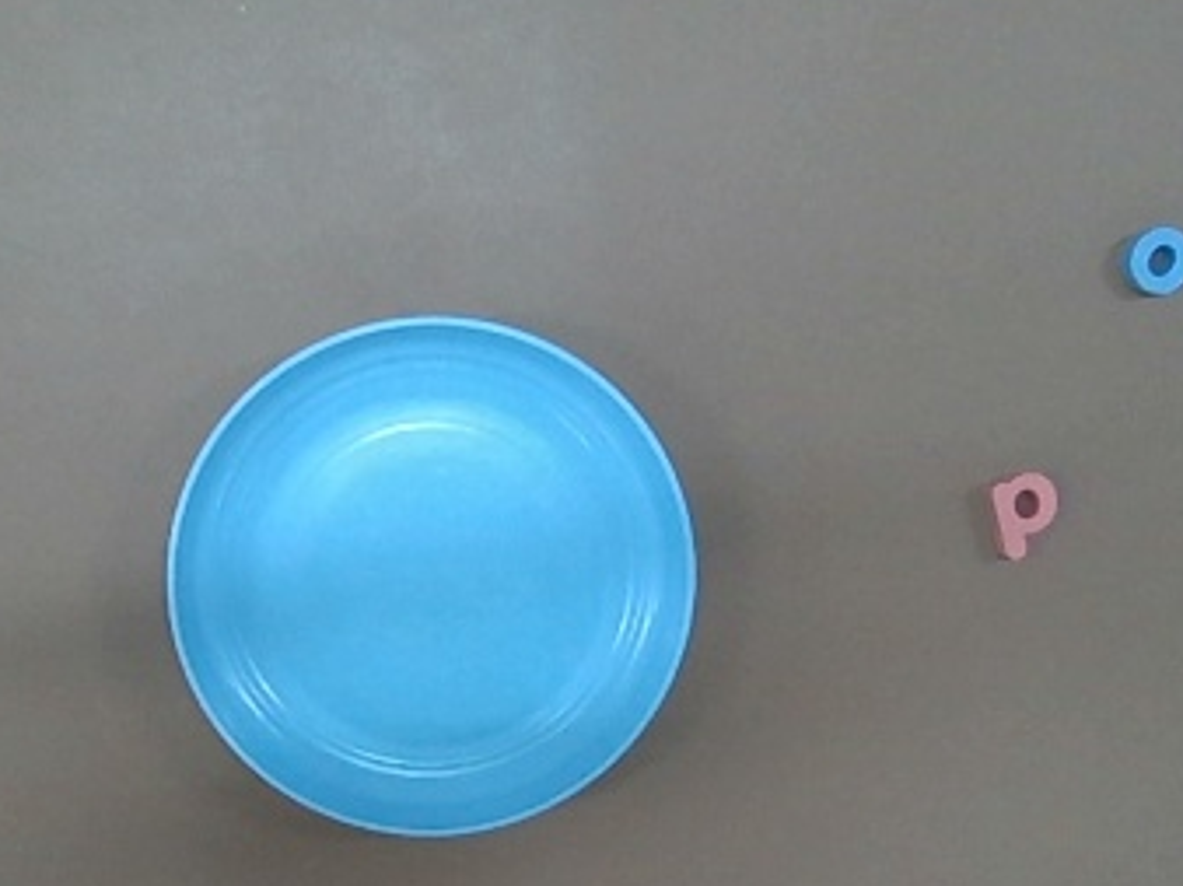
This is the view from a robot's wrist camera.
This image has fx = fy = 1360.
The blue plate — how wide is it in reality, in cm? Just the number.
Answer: 19.6
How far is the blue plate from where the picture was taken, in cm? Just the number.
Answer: 52.2
